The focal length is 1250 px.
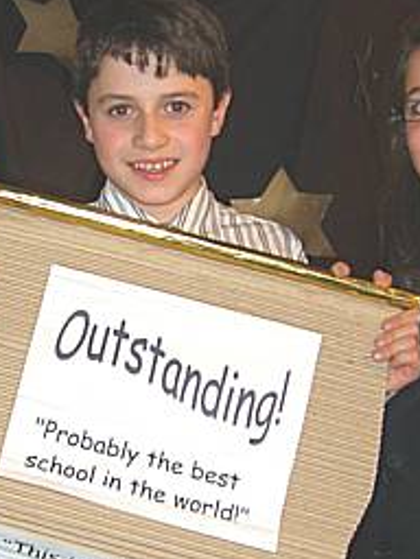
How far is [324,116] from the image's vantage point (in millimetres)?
3607

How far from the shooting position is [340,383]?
140cm

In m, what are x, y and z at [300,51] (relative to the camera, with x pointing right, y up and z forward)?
(0.25, 0.63, 3.56)

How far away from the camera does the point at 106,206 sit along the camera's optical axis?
70.9 inches

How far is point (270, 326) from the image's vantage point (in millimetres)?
1401

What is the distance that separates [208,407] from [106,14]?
70cm

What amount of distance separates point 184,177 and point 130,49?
0.20 m

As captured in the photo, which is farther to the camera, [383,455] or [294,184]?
[294,184]

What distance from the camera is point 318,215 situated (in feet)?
11.6

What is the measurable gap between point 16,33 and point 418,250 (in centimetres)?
127

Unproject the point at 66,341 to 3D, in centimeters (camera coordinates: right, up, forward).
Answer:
(-16, -7, 139)

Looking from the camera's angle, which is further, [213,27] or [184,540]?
[213,27]

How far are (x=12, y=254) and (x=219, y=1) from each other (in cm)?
210

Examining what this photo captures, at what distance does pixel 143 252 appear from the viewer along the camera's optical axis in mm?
1394

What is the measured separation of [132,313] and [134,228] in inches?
3.8

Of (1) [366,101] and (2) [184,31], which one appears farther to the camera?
(1) [366,101]

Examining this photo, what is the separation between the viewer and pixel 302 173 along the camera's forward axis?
11.7 feet

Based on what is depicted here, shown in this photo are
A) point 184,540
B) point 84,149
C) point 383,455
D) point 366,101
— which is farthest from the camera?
point 366,101

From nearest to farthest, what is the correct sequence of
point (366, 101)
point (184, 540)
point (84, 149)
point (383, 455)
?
point (184, 540)
point (383, 455)
point (84, 149)
point (366, 101)

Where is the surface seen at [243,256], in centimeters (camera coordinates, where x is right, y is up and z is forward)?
(4, 2, 138)

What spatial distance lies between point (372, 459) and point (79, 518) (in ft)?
1.09

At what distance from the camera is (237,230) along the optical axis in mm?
1842

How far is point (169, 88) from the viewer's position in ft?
5.84
